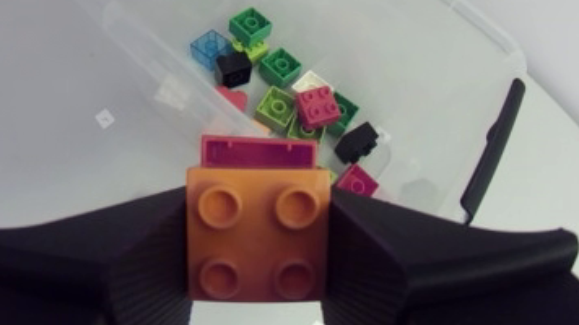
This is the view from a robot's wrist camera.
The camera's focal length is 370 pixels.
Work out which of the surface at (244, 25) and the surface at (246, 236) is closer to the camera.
The surface at (246, 236)
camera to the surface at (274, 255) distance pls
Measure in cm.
8.3 cm
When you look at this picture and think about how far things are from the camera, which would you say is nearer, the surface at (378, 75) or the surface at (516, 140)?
The surface at (378, 75)
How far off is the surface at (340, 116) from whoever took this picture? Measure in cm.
34.2 cm
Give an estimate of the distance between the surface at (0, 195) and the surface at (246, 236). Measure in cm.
33.5 cm
